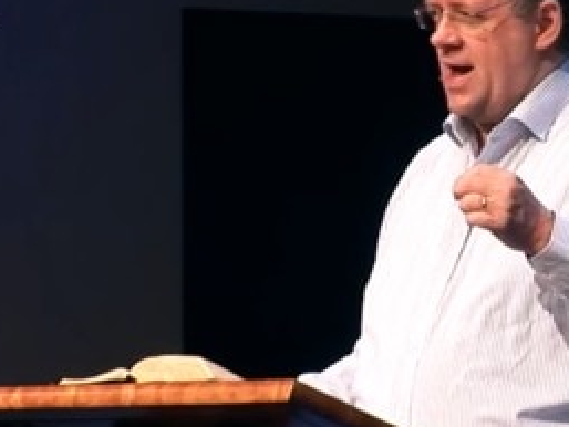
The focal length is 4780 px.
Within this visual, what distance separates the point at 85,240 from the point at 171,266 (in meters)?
0.23

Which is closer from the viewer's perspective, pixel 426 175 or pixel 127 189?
pixel 426 175

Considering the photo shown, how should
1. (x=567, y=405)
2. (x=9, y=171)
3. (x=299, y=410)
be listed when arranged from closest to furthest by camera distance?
(x=299, y=410)
(x=567, y=405)
(x=9, y=171)

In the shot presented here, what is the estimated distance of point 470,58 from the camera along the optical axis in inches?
213

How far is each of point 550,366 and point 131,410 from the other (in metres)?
0.97

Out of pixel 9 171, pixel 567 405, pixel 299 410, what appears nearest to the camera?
pixel 299 410

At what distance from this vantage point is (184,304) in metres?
11.6

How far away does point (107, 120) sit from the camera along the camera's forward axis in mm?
11688

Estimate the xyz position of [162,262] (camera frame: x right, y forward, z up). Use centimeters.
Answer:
(-30, 1167, -12)

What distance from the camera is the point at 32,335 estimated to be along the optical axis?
11457 mm

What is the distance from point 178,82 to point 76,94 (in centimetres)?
27

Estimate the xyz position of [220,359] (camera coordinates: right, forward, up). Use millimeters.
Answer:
(-153, 11425, -349)

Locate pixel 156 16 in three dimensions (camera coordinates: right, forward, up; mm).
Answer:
(-315, 11764, 484)

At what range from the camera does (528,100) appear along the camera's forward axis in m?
5.44

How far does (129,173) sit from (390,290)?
20.2ft

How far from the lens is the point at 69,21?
11.7 metres

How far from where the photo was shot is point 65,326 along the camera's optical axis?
11.5 metres

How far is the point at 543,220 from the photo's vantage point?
4611mm

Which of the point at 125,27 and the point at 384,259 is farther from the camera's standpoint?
the point at 125,27

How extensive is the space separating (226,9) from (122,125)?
40 cm

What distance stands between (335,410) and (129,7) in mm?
7725

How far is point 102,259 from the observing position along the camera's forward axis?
38.1 ft

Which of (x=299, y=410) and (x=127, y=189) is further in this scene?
(x=127, y=189)
